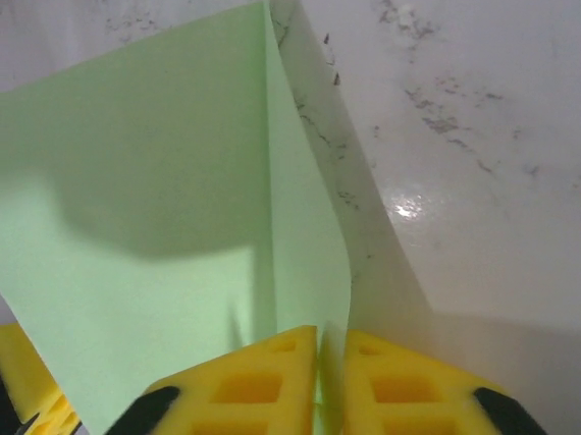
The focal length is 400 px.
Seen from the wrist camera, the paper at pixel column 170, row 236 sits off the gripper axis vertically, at 0.7 centimetres up.
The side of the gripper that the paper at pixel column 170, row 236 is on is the left.
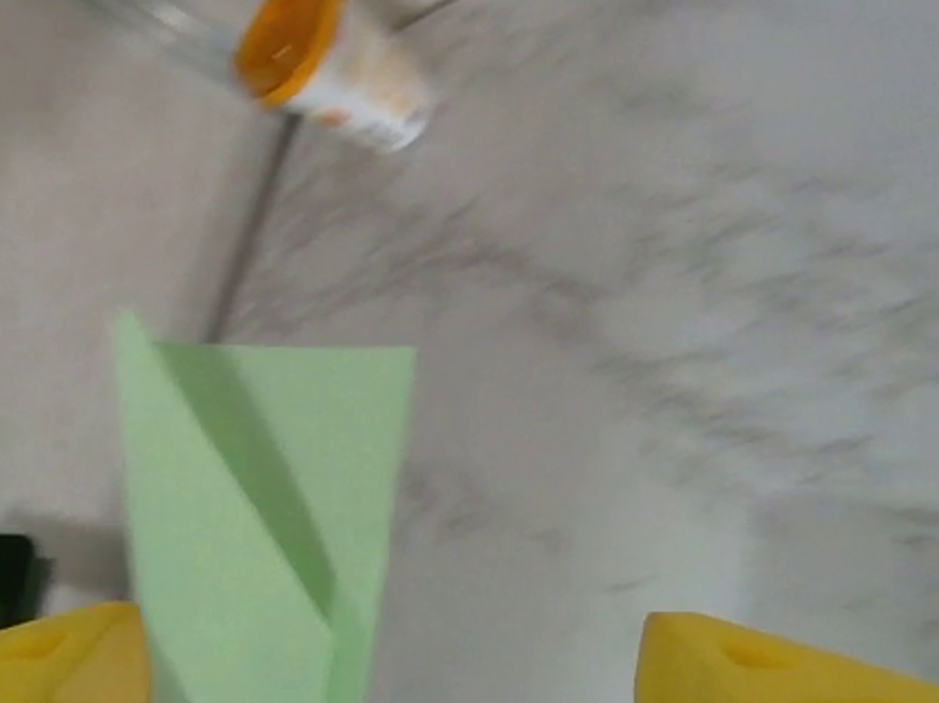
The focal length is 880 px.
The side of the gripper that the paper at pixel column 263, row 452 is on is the left.
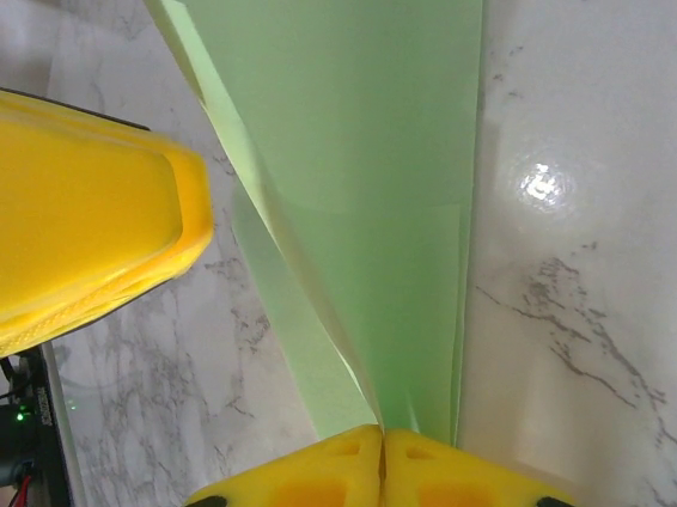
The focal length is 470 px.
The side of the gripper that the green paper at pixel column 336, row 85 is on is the left.
